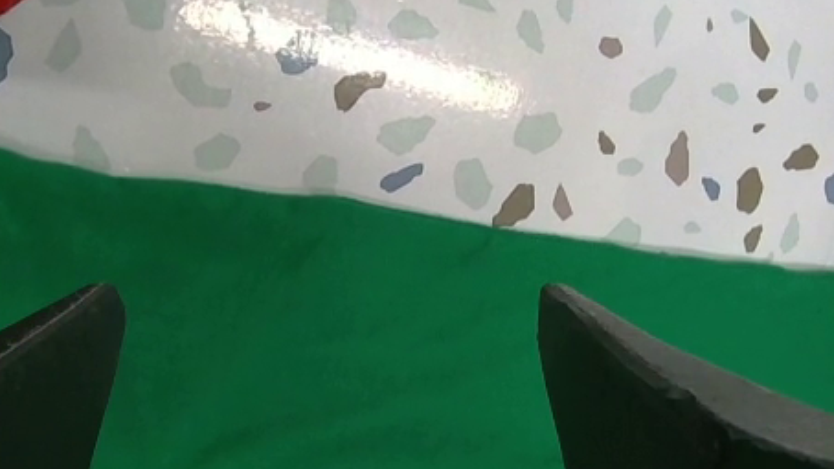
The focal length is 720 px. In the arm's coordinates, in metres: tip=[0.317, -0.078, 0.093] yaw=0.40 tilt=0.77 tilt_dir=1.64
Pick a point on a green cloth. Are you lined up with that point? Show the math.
Green cloth: at (327, 444)
Going straight down, the gripper lands at: (255, 227)
Error right in the picture ≈ 0.024 m
Error up in the picture ≈ -0.077 m
Picture right, in the arm's axes = (cos(yaw), sin(yaw)) = (cos(0.40), sin(0.40)) = (0.921, 0.389)
Picture up, in the arm's axes = (-sin(yaw), cos(yaw)) = (-0.389, 0.921)
Move = error right × picture right + error up × picture up = 0.024 × (0.921, 0.389) + (-0.077) × (-0.389, 0.921) = (0.052, -0.062) m
Target = tip + move = (0.317, -0.078) + (0.052, -0.062) = (0.369, -0.140) m
Length of the move = √(0.052² + (-0.062)²) = 0.081 m
Lined up (within 0.02 m)? 0.081 ≥ 0.02, so no
